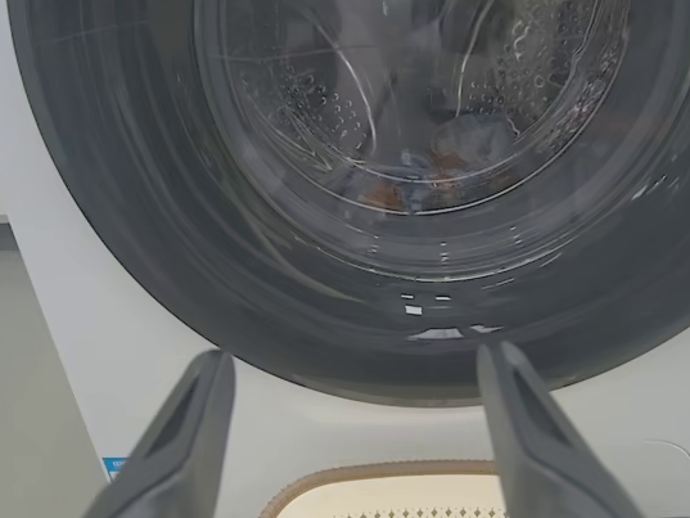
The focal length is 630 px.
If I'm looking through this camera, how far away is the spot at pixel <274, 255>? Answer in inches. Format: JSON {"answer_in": 14.4}
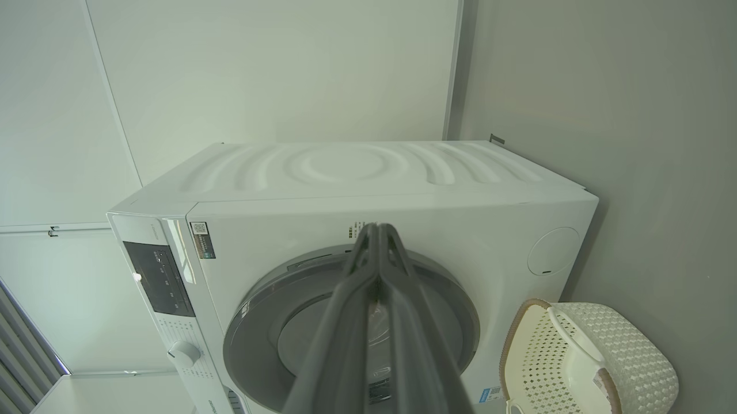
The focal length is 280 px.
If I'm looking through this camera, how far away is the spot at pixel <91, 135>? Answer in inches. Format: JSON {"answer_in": 35.7}
